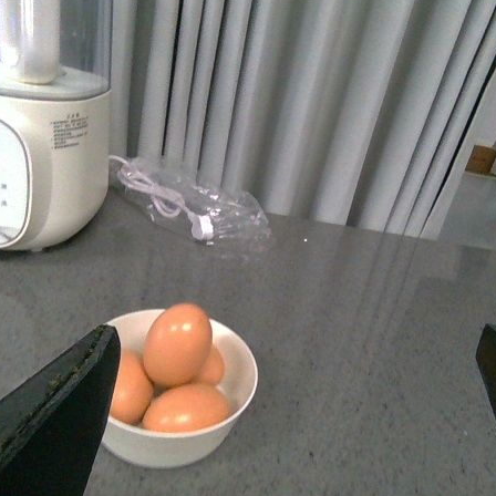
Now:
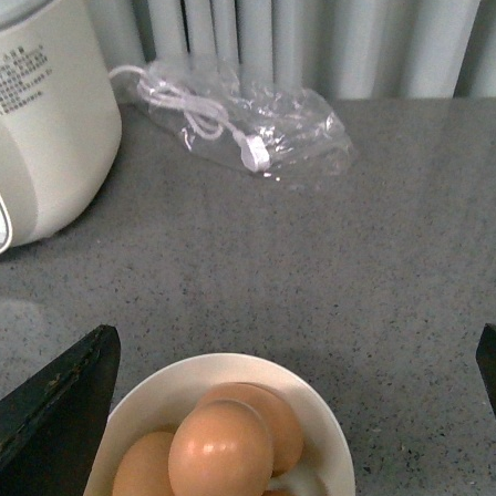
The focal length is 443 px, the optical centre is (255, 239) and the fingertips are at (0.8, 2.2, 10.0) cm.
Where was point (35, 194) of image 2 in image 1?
[49, 209]
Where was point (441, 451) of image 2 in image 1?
[313, 402]
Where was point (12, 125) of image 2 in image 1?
[55, 157]
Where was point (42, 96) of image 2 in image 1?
[78, 146]
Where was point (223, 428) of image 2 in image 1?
[183, 319]
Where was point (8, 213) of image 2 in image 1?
[30, 214]
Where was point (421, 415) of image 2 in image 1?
[302, 384]
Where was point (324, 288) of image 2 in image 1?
[244, 311]
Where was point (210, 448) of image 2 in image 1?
[174, 328]
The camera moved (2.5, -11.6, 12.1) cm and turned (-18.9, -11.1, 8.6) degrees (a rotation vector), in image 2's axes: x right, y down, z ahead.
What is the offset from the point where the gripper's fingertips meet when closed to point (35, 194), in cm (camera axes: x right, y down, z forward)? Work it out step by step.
Same point in image 1: (49, 209)
Lens distortion: small
Without the rotation = (49, 209) rotated by (18.9, 11.1, -8.6) degrees = (123, 87)
Parallax in y = 87 - 194 = -107 px
Pixels from centre = 87 - 239 = -152 px
Depth = (focal length * move down - pixels from centre * move ahead) / parallax = (443 * (-11.6) - (-152) * 12.1) / (-107) = (-5138.8 - (-1839.2)) / (-107) = -3299.6 / (-107) = 30.8 cm
Right of the camera = (x - centre x) * depth / focal length = (35 - 255) * 30.8 / 443 = -15.3 cm
Down from the camera = (y - centre y) * depth / focal length = (194 - 239) * 30.8 / 443 = -3.1 cm
Offset = (right, down, depth) - fingertips = (-15.3, -3.1, 30.8) - (0.8, 2.2, 10.0) = (-16.1, -5.3, 20.8) cm
Between the fingers? no
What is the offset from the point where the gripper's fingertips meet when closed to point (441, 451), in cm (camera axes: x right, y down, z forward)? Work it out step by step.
Same point in image 1: (313, 402)
Lens distortion: small
Without the rotation = (313, 402) rotated by (18.9, 11.1, -8.6) degrees = (411, 236)
Parallax in y = 236 - 451 = -215 px
Pixels from centre = 236 - 239 = -3 px
Depth = (focal length * move down - pixels from centre * move ahead) / parallax = (443 * (-11.6) - (-3) * 12.1) / (-215) = (-5138.8 - (-36.3)) / (-215) = -5102.5 / (-215) = 23.7 cm
Right of the camera: about 10.0 cm
Down from the camera: about 11.5 cm
Offset = (right, down, depth) - fingertips = (10.0, 11.5, 23.7) - (0.8, 2.2, 10.0) = (9.2, 9.3, 13.7) cm
Between the fingers? no
